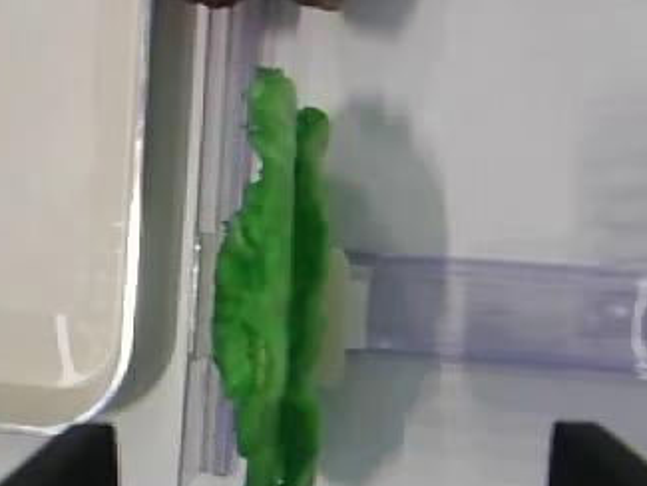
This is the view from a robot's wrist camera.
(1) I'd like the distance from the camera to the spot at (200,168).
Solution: 327mm or so.
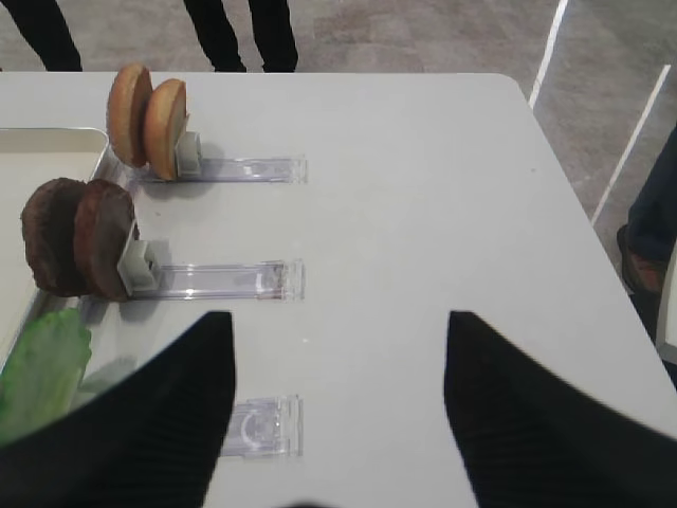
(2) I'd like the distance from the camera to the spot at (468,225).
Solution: 487mm or so.
